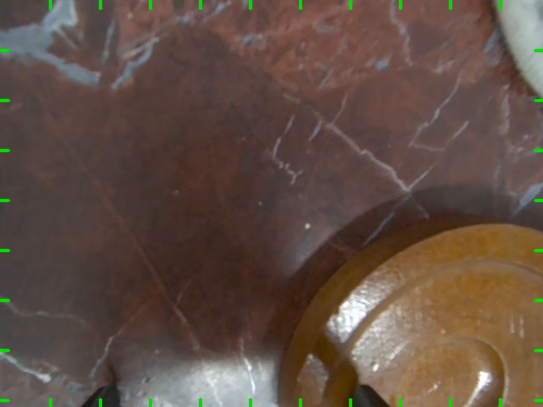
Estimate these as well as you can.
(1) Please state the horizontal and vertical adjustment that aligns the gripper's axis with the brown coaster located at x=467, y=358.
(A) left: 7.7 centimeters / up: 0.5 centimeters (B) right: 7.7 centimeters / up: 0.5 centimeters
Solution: (B) right: 7.7 centimeters / up: 0.5 centimeters
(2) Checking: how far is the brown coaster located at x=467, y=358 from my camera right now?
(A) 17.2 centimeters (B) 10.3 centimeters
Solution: (B) 10.3 centimeters
